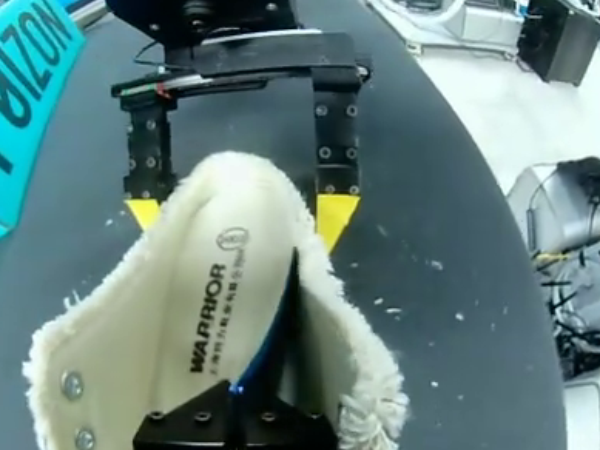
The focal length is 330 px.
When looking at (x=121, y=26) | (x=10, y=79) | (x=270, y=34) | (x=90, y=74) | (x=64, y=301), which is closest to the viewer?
(x=270, y=34)

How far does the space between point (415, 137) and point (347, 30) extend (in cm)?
16.4

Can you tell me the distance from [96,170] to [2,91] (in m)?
0.162

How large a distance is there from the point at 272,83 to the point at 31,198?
244 millimetres

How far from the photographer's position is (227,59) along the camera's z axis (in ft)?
0.440

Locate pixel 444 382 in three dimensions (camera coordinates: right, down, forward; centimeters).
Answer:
(7.7, 7.5, 13.9)

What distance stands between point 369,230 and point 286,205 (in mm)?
58

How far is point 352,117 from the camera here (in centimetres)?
14.3

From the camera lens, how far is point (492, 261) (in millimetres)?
168

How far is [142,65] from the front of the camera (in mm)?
306

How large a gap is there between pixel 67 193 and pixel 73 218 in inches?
1.30

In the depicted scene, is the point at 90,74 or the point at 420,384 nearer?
the point at 420,384

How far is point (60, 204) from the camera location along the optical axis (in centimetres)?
21.9

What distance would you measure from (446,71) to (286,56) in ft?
5.361

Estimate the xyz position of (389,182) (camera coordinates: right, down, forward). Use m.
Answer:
(0.056, -0.027, 0.197)

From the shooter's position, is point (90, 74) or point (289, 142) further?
point (90, 74)

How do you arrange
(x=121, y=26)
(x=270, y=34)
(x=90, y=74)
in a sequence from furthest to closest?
(x=121, y=26)
(x=90, y=74)
(x=270, y=34)

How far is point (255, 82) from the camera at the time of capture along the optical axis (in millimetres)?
149

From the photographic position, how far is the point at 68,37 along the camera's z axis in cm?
34.6

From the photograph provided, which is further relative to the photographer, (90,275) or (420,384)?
(90,275)

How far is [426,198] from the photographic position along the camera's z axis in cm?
19.0

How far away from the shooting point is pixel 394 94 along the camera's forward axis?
23.8cm

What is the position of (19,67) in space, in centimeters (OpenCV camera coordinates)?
(-29.9, -20.0, 23.5)
